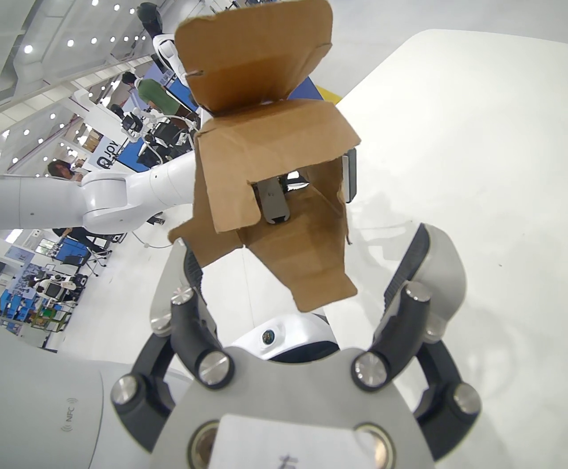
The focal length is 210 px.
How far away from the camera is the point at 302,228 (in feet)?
0.55

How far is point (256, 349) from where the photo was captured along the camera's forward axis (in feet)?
2.40

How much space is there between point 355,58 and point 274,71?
2.66m

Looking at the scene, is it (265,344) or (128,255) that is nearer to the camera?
(265,344)

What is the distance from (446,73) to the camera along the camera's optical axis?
0.43 meters

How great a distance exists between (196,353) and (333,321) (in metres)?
0.31

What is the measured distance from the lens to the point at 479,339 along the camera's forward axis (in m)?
0.23

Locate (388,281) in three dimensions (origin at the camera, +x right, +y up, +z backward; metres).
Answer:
(0.139, -0.084, -0.313)

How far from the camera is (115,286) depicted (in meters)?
3.24

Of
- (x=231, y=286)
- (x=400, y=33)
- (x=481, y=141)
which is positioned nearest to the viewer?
(x=481, y=141)

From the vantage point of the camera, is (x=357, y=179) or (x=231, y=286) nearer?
(x=357, y=179)

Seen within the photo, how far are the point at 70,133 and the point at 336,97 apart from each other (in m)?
6.12

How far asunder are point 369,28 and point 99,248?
236.95 inches

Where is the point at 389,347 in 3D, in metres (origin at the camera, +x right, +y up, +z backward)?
(0.028, -0.035, -0.061)

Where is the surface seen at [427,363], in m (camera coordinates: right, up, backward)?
(0.046, -0.049, -0.073)

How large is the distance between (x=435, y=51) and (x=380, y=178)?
0.37m

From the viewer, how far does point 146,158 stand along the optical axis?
3.85 metres

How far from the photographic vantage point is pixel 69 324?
3884mm

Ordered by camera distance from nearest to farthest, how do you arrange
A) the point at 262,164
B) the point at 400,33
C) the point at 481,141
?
the point at 262,164
the point at 481,141
the point at 400,33

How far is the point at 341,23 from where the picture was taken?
2897mm

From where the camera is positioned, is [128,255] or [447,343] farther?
[128,255]

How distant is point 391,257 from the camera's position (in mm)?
327

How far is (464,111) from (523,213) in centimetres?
21.8
